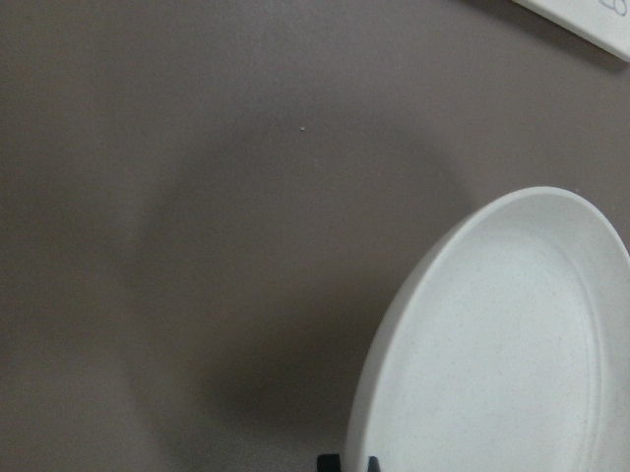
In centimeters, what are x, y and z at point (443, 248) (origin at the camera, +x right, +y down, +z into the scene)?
(5.1, 0.4, 18.3)

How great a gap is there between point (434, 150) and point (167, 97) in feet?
0.461

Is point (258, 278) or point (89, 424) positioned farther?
point (258, 278)

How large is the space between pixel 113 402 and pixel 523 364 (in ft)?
0.608

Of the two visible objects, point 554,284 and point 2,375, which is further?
point 554,284

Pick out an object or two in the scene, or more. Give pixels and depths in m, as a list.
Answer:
- plate (511,354): 0.219 m

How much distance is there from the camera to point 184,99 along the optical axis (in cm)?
18.3

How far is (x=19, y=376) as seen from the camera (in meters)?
0.157

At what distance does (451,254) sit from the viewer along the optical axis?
0.623ft

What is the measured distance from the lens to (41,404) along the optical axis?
0.530ft

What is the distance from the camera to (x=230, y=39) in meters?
0.192

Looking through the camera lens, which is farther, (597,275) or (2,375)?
(597,275)

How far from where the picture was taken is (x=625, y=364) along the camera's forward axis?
251 millimetres

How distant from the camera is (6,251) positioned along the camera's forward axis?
6.05 inches

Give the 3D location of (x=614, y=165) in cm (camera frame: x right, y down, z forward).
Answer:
(21.6, -5.3, 32.9)

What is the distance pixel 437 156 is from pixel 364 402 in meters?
0.143

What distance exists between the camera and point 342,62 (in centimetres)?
21.9

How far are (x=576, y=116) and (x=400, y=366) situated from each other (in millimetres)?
228
